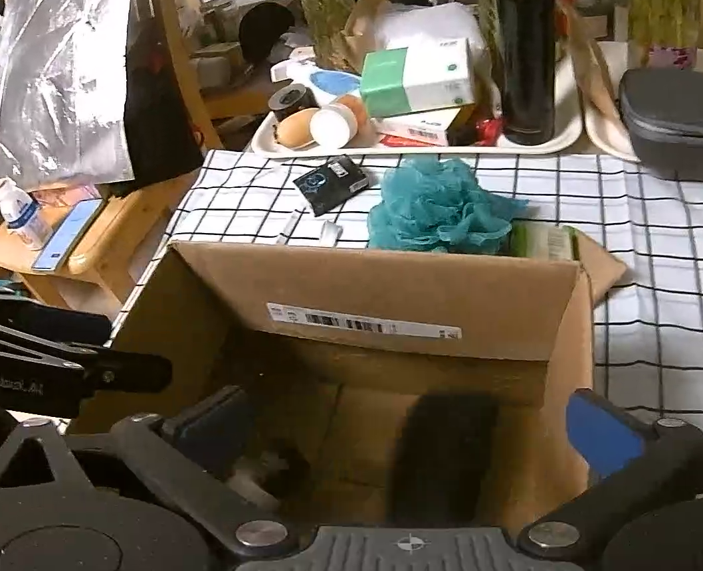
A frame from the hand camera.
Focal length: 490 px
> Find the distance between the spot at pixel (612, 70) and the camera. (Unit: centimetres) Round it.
About 61 cm.
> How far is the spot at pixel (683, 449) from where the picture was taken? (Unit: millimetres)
70 mm from the camera.
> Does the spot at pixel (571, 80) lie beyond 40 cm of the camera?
yes
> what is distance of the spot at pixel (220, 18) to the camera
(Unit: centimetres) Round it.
It's about 111 cm away.
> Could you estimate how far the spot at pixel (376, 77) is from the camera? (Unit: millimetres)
Looks like 564 mm.
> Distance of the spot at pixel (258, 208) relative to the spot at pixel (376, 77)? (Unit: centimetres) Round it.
About 21 cm.
